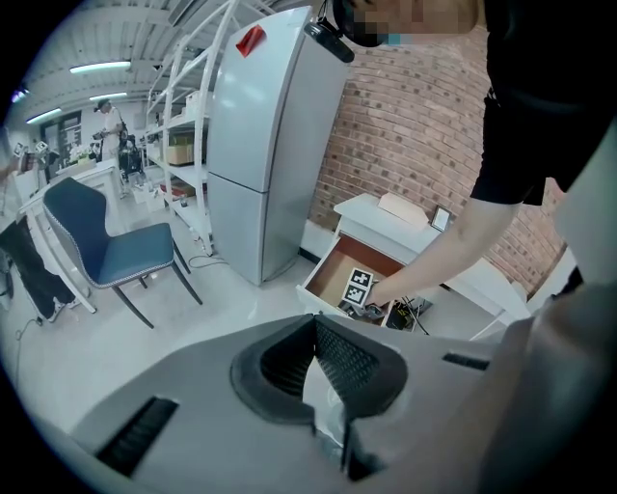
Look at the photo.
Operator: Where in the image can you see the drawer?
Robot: (333,275)
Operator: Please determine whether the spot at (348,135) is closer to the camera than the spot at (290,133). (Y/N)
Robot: N.
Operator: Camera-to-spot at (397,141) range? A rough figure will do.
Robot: Approximately 699 mm.
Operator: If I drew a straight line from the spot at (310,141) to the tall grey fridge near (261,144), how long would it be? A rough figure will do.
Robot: Approximately 329 mm.
